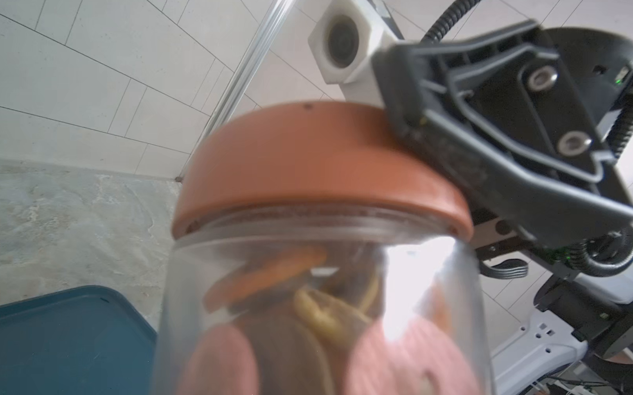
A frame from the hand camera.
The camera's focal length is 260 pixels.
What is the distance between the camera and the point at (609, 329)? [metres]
approximately 0.30 metres
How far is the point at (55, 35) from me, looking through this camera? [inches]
approximately 17 inches
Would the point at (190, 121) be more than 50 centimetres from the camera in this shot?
yes
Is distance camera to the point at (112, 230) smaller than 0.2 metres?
no
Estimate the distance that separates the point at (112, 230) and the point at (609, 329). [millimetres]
approximately 726 millimetres
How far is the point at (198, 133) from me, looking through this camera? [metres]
approximately 0.77 metres
